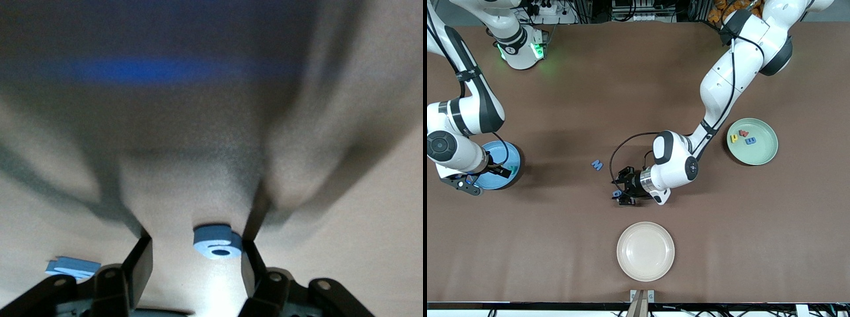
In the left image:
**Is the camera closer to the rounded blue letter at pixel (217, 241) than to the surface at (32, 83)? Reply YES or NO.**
NO

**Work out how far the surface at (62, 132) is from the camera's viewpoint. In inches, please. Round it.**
about 3 in

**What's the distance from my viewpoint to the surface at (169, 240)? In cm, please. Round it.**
about 15 cm

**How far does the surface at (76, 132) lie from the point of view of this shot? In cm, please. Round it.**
about 8 cm

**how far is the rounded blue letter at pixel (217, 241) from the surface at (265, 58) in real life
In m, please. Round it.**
about 0.10 m

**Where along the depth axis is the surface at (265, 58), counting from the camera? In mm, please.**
about 56 mm

